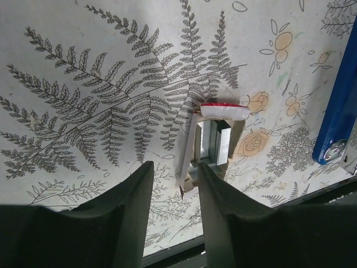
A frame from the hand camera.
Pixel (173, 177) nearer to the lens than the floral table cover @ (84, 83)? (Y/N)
N
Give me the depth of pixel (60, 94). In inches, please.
Estimated at 4.5in.
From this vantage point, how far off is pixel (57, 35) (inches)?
Roughly 3.9in.
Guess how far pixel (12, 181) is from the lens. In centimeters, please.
Somewhere near 13.4cm.
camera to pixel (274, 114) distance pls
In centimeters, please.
17.4cm, roughly.
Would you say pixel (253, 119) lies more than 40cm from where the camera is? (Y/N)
N
